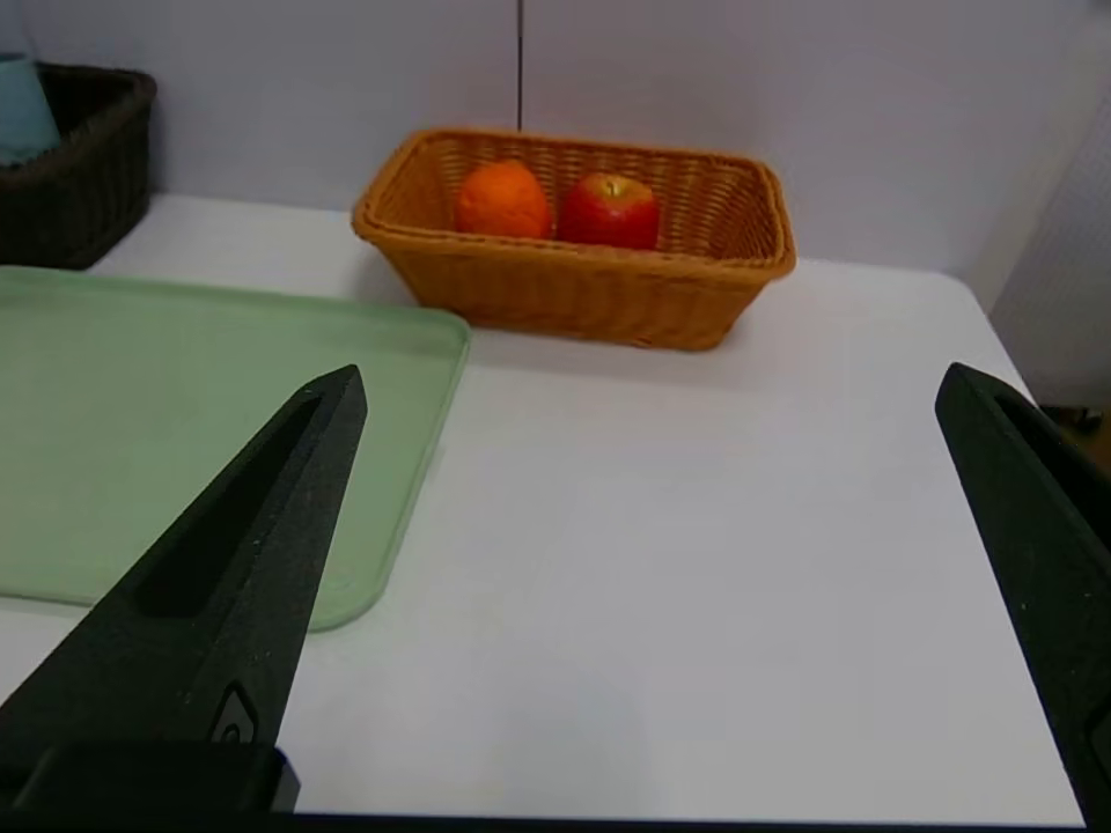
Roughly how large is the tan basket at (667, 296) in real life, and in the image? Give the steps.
Physical span ≈ 28.0 cm
Edges: (354, 215), (794, 261)
Span in the image = √((794 − 354)² + (261 − 215)²) = 442 px
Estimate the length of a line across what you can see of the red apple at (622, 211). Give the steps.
Physical span ≈ 7.0 cm
Edges: (563, 205), (658, 215)
Span in the image = √((658 − 563)² + (215 − 205)²) = 96 px
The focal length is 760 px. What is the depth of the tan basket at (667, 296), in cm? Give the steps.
Depth = focal length × physical span / span in the image = 760 × 28.0 / 442 = 48.1 cm
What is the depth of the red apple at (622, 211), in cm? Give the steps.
Depth = focal length × physical span / span in the image = 760 × 7.0 / 96 = 55.4 cm
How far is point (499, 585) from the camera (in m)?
0.377
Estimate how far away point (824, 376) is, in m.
0.541
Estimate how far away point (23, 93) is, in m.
0.578
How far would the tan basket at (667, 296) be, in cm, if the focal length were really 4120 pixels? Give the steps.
Depth = focal length × physical span / span in the image = 4120 × 28.0 / 442 = 261.0 cm
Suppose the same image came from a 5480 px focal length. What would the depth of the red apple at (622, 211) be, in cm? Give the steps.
Depth = focal length × physical span / span in the image = 5480 × 7.0 / 96 = 399.6 cm
